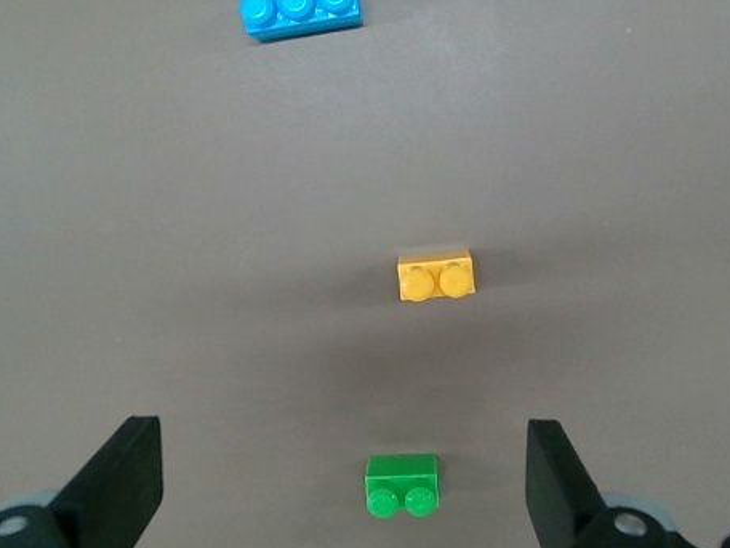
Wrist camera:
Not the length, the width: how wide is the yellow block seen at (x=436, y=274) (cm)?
roughly 3.8 cm

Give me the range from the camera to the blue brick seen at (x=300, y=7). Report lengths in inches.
roughly 19.3 in

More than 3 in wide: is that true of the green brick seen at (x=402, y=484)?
no

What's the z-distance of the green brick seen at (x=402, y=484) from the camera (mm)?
roughly 535 mm

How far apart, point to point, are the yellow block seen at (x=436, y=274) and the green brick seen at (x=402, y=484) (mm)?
roughly 187 mm

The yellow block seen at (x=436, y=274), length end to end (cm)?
roughly 6.3 cm

